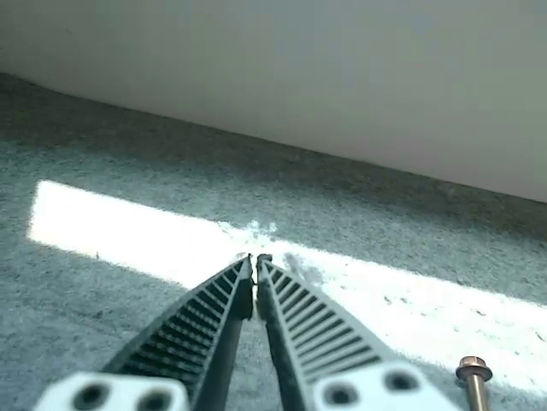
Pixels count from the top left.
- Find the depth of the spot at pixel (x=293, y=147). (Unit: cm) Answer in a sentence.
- The z-distance from the camera to the spot at pixel (x=293, y=147) is 47.2 cm.
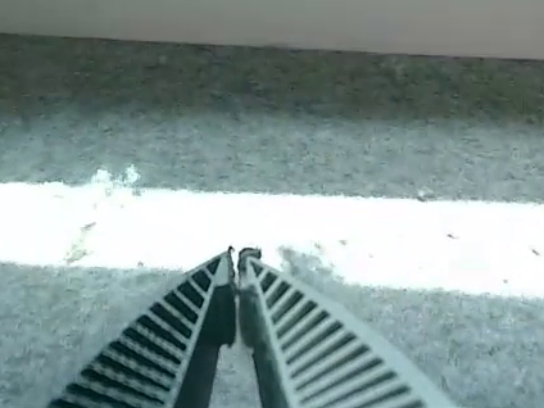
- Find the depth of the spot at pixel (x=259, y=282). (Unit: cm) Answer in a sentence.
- The z-distance from the camera to the spot at pixel (x=259, y=282) is 11.9 cm.
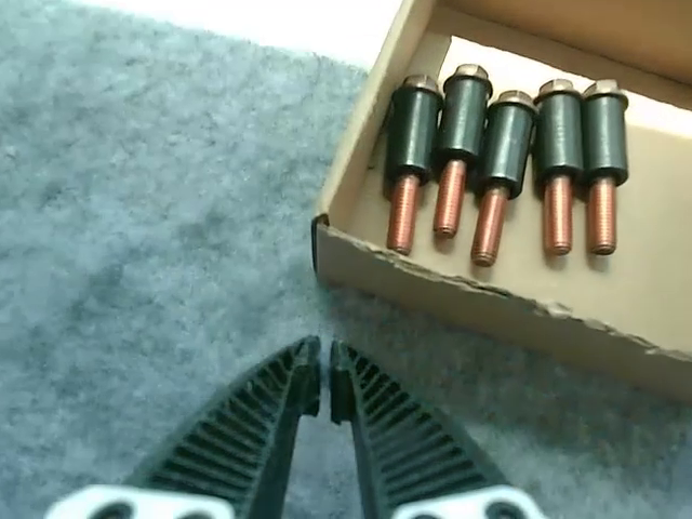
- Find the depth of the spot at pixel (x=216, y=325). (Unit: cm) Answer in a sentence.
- The z-distance from the camera to the spot at pixel (x=216, y=325) is 17.1 cm.
